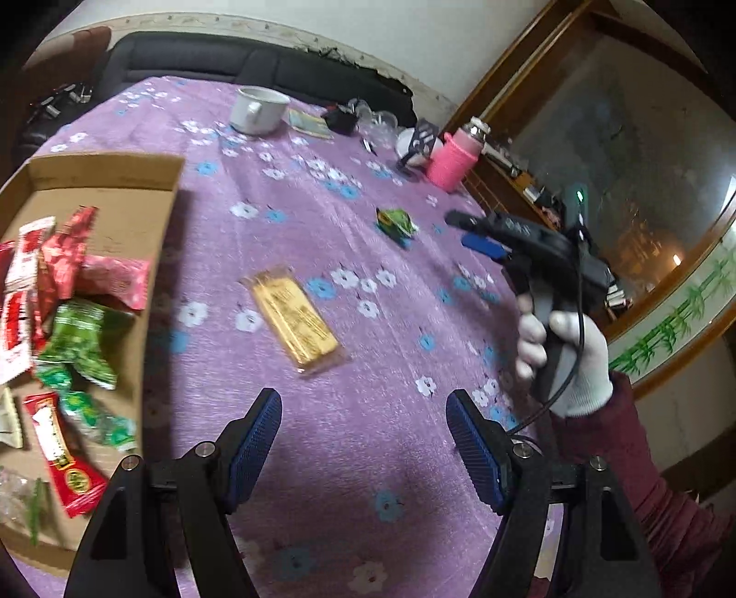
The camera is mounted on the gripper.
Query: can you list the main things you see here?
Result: box of wrapped snacks, white mug, pink bottle, gloved hand, grippers
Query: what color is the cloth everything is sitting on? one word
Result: purple
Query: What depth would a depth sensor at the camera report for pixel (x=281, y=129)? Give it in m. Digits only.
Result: 0.367
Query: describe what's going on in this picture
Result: a black two-jaw gripper is reaching over a covered table, with an open cardboard box of wrapped treats on the left and a yellow wrapped snack lying out in the middle. on the right, someone in a white glove and dark red sleeve is holding another black device with a cable. a white mug, a pink bottle and some other clutter sit toward the back.
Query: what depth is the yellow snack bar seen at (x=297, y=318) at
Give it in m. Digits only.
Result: 0.195
